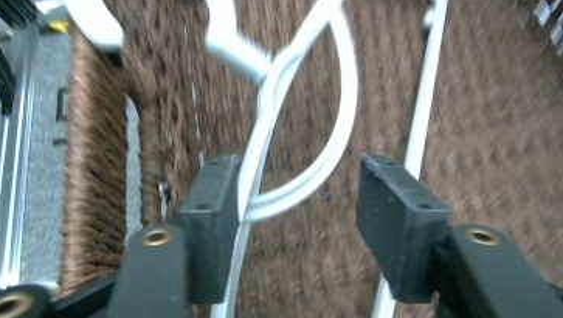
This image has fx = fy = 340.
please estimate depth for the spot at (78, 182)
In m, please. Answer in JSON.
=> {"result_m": 0.100}
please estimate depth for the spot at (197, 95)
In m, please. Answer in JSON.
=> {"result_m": 0.234}
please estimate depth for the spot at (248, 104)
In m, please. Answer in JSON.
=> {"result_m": 0.231}
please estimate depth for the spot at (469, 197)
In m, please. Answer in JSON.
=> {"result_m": 0.199}
